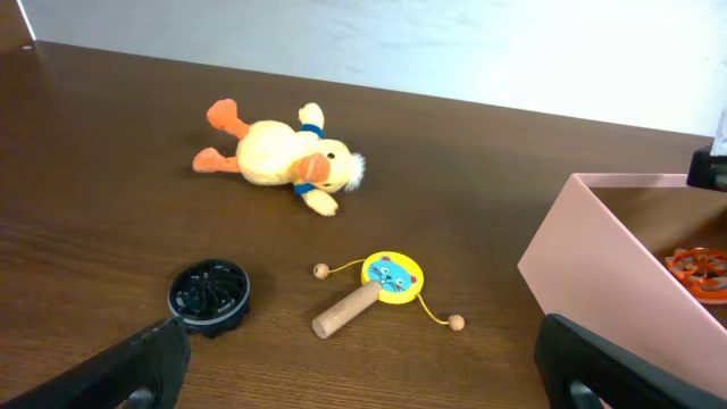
Q1. Which arrow key, right or left, moves a cursor on this image from the duck toward the orange spoked wheel?
[a] left
[b] right
A1. b

Q2. If every pixel's x is replaced by image width minus x, does the orange spoked wheel then sit to the left or right of the duck?
[a] left
[b] right
A2. a

